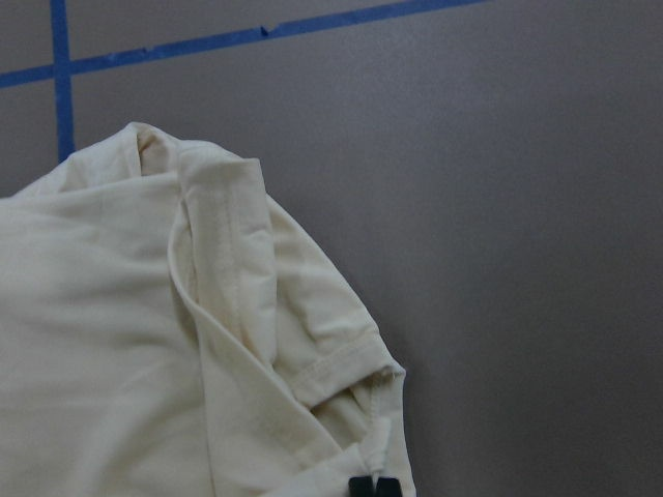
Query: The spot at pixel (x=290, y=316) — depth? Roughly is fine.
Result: About 25 centimeters
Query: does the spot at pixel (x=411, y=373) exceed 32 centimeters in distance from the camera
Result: No
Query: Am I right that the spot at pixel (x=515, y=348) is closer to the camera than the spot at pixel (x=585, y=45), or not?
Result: Yes
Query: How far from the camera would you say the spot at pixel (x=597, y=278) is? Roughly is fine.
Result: About 26 centimeters
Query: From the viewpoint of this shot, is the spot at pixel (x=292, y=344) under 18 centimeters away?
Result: No
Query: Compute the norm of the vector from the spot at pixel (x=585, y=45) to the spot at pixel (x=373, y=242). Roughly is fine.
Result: About 18 centimeters
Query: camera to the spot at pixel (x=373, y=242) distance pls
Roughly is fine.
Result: About 27 centimeters
